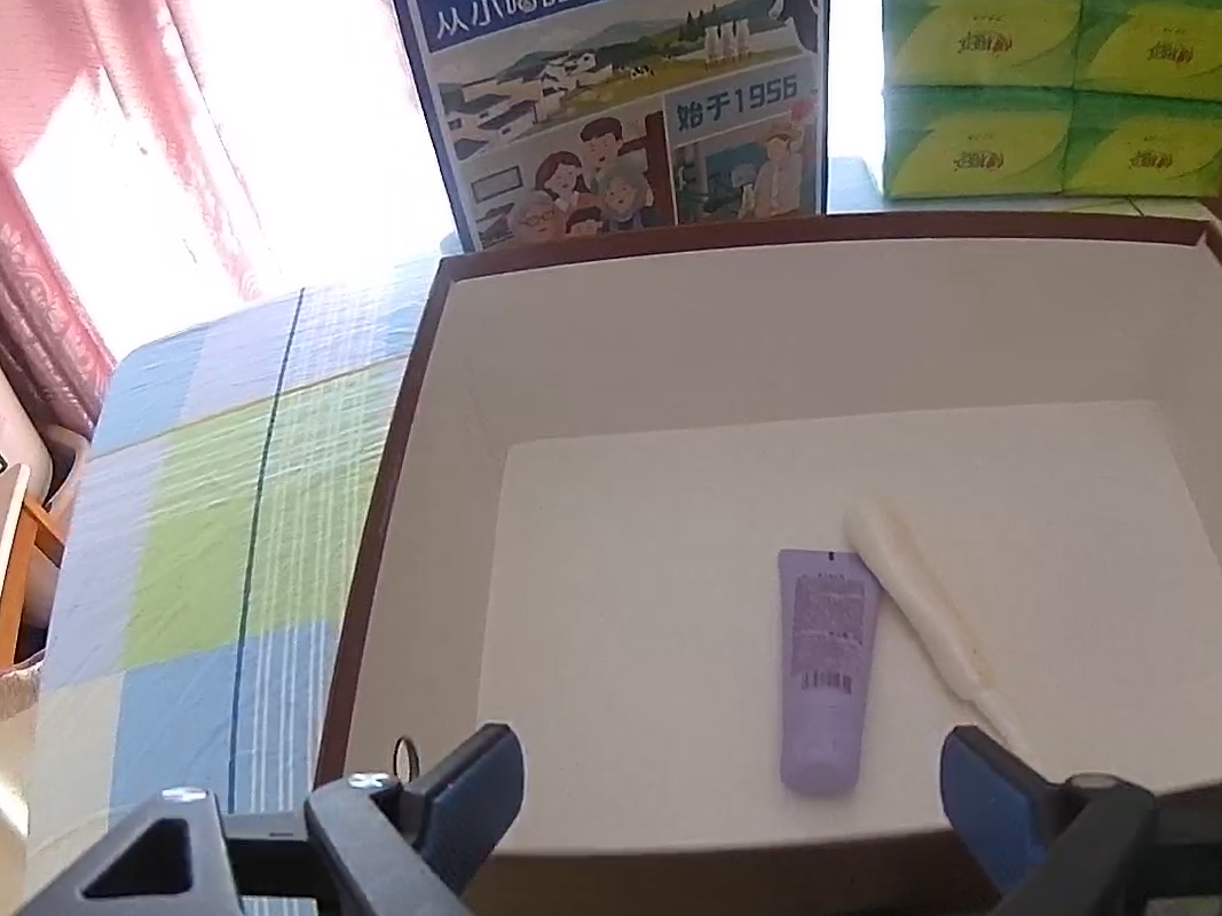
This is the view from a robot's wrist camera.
grip width for the purple tube	3 centimetres
the brown-rimmed box z distance from camera	25 centimetres
farther from lens, the checked cloth or the purple tube	The checked cloth
viewer distance to the blue milk carton	35 centimetres
